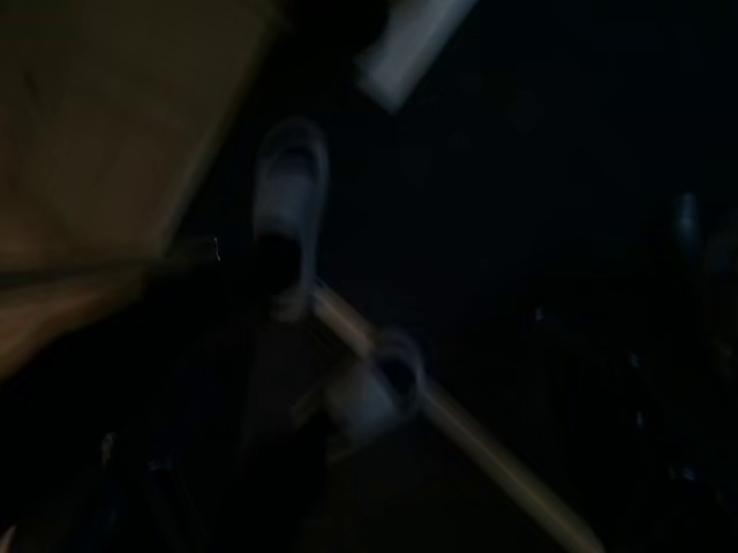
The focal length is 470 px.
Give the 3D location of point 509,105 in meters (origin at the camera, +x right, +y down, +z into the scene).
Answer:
(0.155, -0.196, 0.541)

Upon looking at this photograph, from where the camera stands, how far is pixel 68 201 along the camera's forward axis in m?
0.806

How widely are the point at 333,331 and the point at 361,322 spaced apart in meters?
0.042

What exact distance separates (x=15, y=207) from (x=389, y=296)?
72.3 centimetres

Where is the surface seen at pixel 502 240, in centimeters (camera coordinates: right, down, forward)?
(15.3, -4.2, 56.6)

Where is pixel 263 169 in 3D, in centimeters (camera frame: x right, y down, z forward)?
(-15.0, -14.1, 63.2)

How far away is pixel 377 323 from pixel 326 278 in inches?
3.57

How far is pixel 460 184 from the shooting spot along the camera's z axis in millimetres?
570

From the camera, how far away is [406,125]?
22.65 inches

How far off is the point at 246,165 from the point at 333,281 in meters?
0.202

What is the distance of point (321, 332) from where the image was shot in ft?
2.109

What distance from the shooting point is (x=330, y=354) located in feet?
2.106

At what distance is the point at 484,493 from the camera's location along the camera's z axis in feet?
1.991

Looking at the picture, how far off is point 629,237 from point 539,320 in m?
0.494

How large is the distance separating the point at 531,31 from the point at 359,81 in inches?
8.08

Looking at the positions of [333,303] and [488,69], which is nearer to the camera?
[488,69]

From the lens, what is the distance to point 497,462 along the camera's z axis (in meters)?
0.597

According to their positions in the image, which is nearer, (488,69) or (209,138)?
(488,69)

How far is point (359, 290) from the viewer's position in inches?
24.44

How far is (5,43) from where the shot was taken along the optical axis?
2.751 ft

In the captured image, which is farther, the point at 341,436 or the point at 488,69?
the point at 341,436
